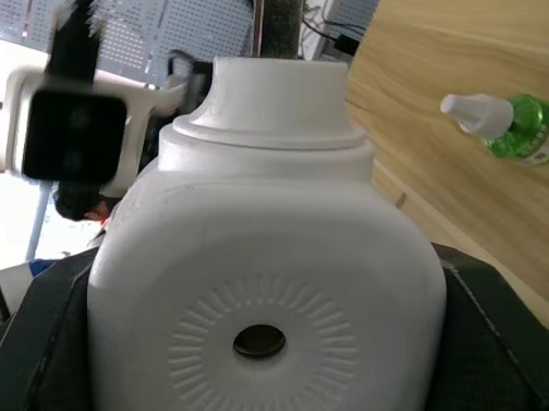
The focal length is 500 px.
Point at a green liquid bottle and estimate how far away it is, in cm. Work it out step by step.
Pixel: (520, 129)
Endpoints: (496, 155), (510, 98)
Apparent size = √((510 - 496)² + (155 - 98)²) = 59 px
Actual size ≈ 4.0 cm
Distance = focal length × actual size / apparent size = 500 × 4.0 / 59 = 33.9 cm
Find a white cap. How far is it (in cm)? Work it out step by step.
Pixel: (484, 116)
Endpoints: (442, 106), (512, 123)
Apparent size = √((512 - 442)² + (123 - 106)²) = 72 px
Actual size ≈ 4.8 cm
Distance = focal length × actual size / apparent size = 500 × 4.8 / 72 = 33.3 cm
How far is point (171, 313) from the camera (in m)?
0.074
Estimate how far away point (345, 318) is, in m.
0.074
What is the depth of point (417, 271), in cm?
7.3
